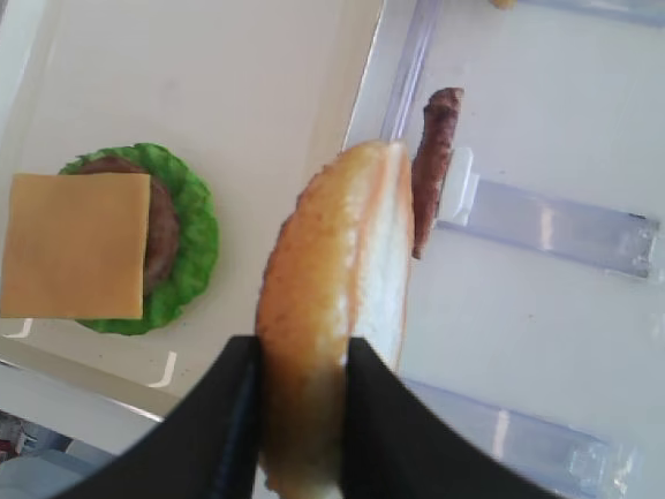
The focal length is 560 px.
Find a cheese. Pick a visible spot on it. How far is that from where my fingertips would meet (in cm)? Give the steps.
Where the fingertips would meet: pixel (297, 374), depth ≈ 12.2 cm
Cheese: pixel (77, 231), depth ≈ 32.9 cm
Ahead = object depth - fingertip depth = 32.9 - 12.2 = 20.7 cm
Right of the fingertips ≈ -12.9 cm
Down from the fingertips ≈ -4.1 cm
Distance = √(ahead² + right² + down²) = √(20.7² + (-12.9)² + (-4.1)²) = 24.7 cm
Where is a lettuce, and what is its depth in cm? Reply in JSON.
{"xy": [195, 262], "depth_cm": 34.4}
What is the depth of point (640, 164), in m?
0.327
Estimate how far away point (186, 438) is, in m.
0.079
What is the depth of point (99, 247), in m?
0.325
